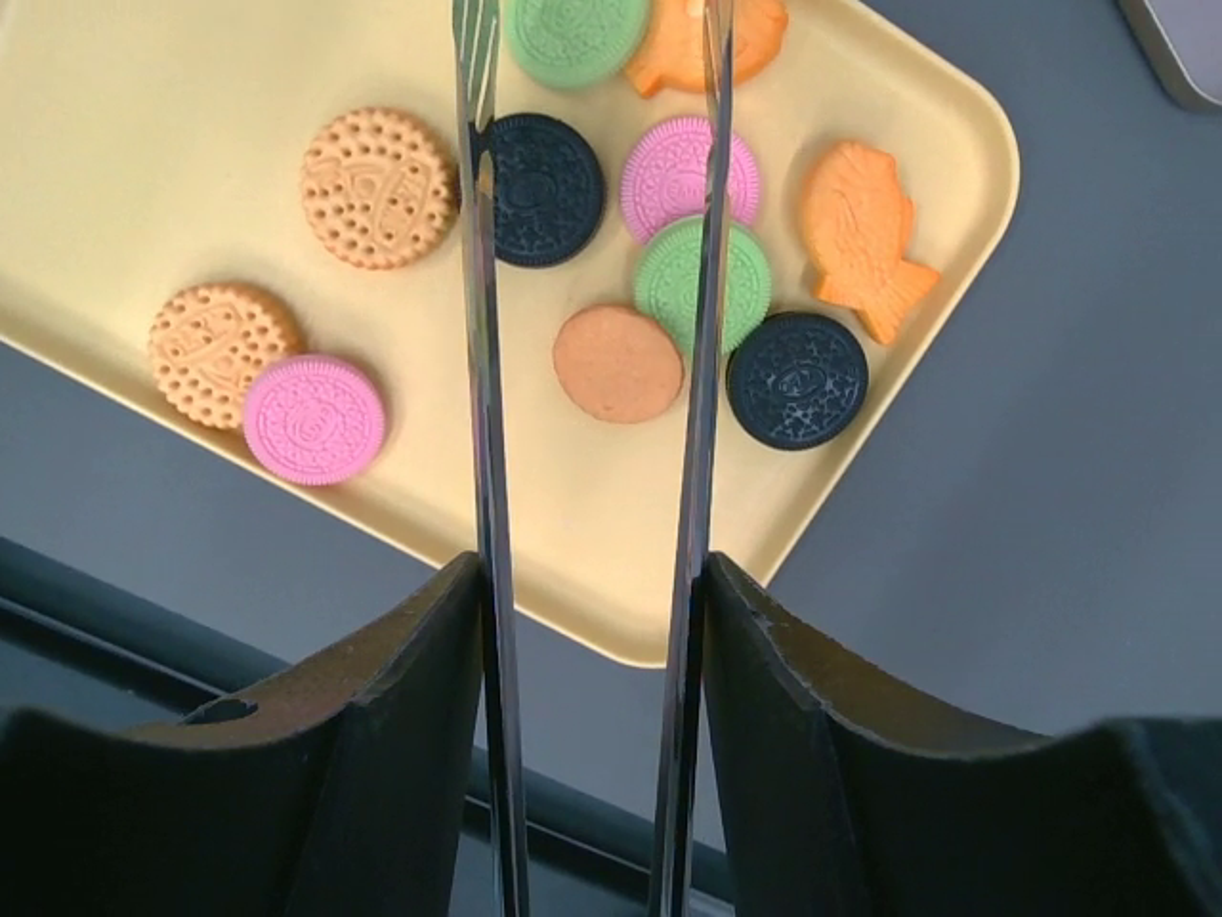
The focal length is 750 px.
- Mirror the photo across its vertical centre line. From the dotted cookie at pixel (x=218, y=333), which way is the black cookie at pixel (x=799, y=373) now, right or left?
- Left.
- If a scanner read this picture from top to bottom, which of the black cookie at pixel (x=799, y=373) or the round orange cookie at pixel (x=379, y=182) would get scanned first?
- The round orange cookie.
- If the black cookie at pixel (x=799, y=373) and the round orange cookie at pixel (x=379, y=182) were packed in a box in reverse order from how the photo shows them, which side would the black cookie at pixel (x=799, y=373) be on, right or left?
- Left.
- If this picture were rotated 90 degrees clockwise, which of the black cookie at pixel (x=799, y=373) or the round orange cookie at pixel (x=379, y=182) would be further left?
- The black cookie.
